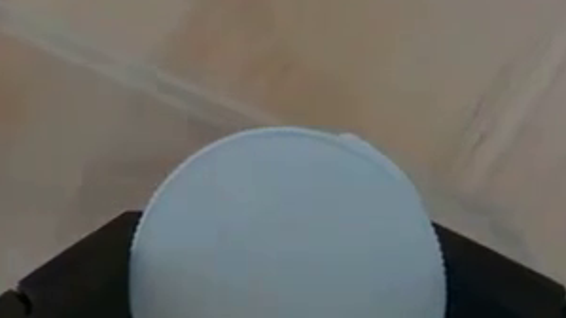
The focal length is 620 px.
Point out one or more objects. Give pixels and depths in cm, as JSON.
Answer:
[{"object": "white-capped medicine bottle", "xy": [286, 288], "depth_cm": 8.2}]

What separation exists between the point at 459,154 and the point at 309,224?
9.9 centimetres

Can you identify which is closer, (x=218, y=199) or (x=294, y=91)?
(x=218, y=199)

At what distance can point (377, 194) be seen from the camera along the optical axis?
0.275 feet

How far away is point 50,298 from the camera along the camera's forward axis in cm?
7.0

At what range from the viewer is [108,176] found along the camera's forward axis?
0.167 m

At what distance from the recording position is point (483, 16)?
0.550 feet

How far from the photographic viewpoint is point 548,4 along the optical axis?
0.168 meters

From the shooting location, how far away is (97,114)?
0.165 meters

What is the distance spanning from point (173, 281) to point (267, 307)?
1.3 centimetres

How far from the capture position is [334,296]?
8.2 cm

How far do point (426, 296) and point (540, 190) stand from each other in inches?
4.08

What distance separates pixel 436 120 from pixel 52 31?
0.107 metres

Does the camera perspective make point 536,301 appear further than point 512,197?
No

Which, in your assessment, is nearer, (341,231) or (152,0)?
(341,231)

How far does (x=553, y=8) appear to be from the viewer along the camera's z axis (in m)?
0.168

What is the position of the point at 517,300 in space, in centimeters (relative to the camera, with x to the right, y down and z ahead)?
(2.7, 1.6, 7.5)

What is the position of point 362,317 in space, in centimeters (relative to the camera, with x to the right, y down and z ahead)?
(1.0, 2.1, 8.2)
